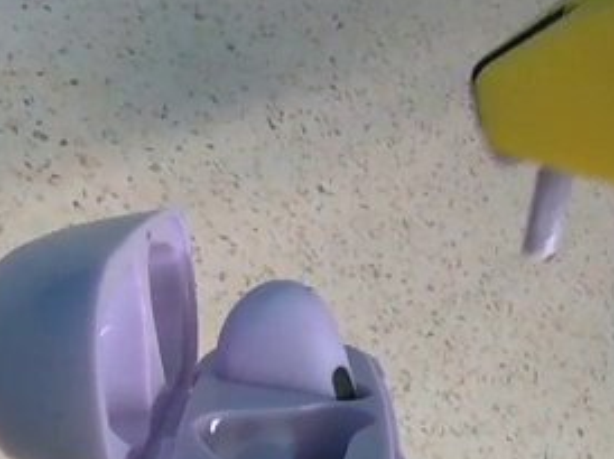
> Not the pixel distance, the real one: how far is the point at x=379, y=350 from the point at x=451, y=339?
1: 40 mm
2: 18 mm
1
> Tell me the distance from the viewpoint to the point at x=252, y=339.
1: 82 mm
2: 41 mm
1
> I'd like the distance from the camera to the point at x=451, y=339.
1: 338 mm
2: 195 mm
1
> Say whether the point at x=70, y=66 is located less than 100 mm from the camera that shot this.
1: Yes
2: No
2
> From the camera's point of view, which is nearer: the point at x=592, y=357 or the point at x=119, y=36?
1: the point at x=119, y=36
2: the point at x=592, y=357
1
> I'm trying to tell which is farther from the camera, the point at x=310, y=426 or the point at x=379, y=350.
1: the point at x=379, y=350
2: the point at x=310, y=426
1
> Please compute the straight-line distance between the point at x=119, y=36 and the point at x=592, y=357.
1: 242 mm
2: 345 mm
1
